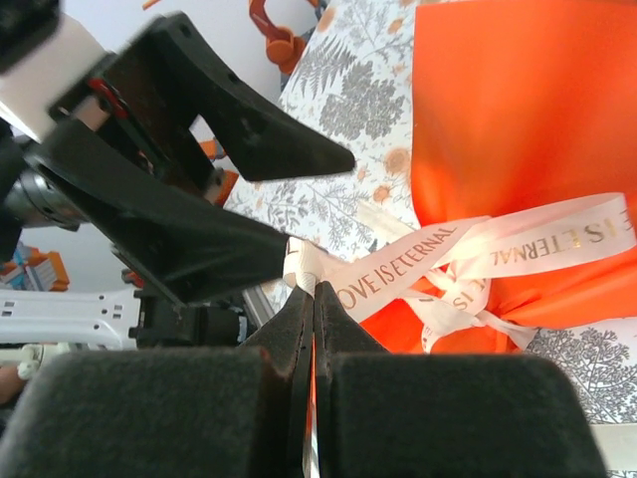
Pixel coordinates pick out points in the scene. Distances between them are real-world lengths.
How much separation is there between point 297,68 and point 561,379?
2.237ft

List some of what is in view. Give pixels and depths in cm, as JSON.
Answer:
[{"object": "loose knot", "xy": [468, 314], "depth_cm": 25.2}]

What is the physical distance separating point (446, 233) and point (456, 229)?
13mm

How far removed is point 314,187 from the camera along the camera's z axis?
0.523 m

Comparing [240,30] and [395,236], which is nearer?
[395,236]

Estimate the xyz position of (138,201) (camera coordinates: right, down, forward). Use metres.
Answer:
(-0.070, -0.014, 0.151)

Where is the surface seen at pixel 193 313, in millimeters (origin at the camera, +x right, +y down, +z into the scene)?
(-159, 95, 488)

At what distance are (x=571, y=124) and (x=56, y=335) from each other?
1.637 ft

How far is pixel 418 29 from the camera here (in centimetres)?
26.6

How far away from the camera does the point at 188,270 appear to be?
0.183 meters

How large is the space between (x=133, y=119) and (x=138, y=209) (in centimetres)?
5.8

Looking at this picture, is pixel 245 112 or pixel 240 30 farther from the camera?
pixel 240 30

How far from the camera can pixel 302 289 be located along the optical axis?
130mm

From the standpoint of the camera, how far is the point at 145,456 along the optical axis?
29 millimetres

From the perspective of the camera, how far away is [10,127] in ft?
0.647

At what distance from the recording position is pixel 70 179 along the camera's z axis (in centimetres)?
13.7

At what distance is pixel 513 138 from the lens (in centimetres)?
24.2

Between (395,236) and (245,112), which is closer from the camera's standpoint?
(245,112)
